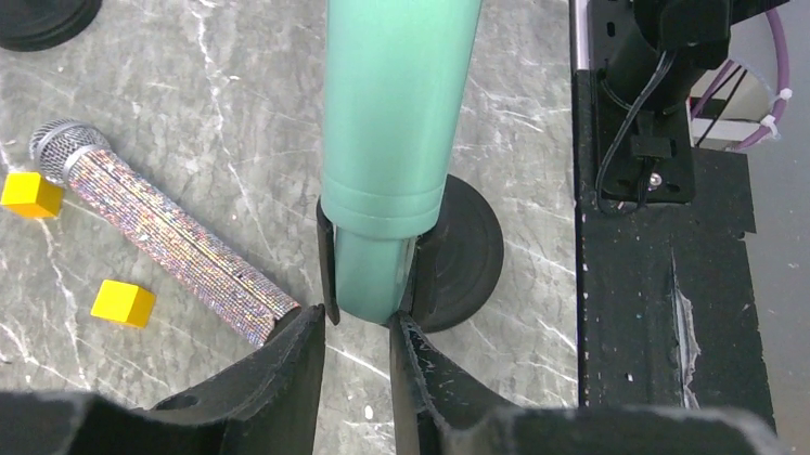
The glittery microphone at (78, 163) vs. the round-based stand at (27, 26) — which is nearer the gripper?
The glittery microphone.

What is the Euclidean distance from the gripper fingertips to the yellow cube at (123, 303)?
22.1 centimeters.

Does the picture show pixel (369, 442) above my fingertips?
No.

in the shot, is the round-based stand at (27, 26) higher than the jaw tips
Yes.

